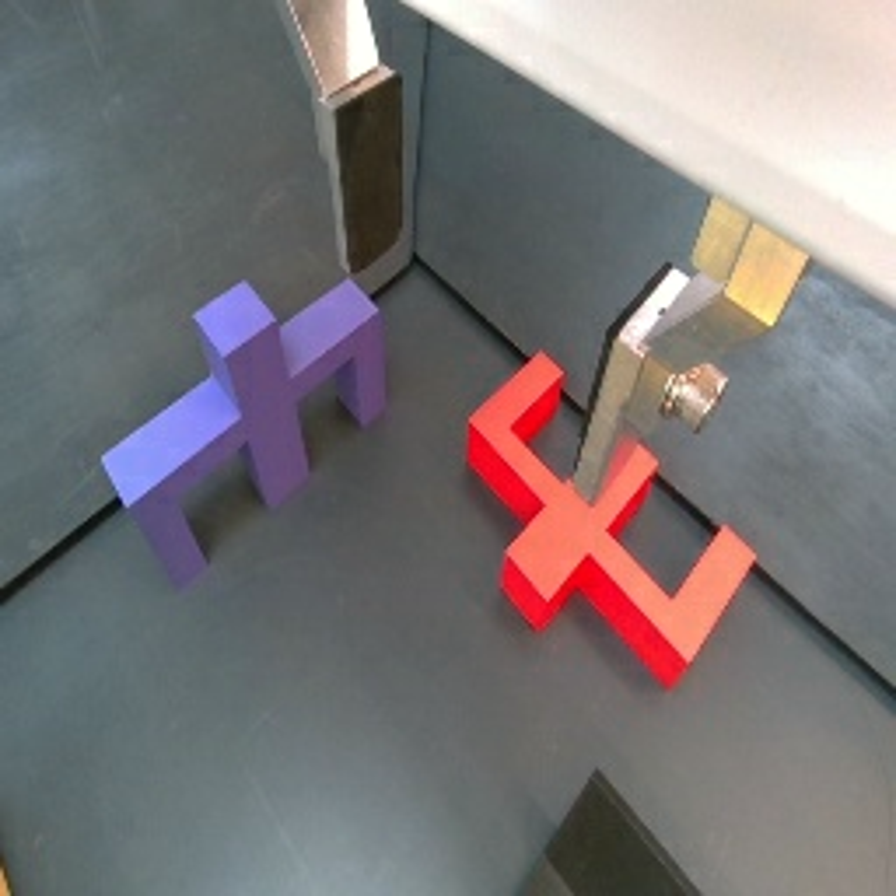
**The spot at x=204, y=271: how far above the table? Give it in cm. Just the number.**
5.8

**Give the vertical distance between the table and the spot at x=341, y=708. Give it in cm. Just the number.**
0.0

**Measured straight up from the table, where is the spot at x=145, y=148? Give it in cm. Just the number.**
10.6

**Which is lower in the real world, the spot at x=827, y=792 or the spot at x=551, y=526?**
spot at x=827, y=792

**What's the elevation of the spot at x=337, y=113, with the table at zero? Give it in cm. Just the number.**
22.0

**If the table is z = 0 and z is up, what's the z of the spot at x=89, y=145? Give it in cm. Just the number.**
11.5

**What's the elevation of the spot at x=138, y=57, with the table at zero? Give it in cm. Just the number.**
13.3

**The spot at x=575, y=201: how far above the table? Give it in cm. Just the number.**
6.8

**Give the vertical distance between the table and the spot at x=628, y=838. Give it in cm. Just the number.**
3.4

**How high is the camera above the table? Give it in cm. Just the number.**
28.6

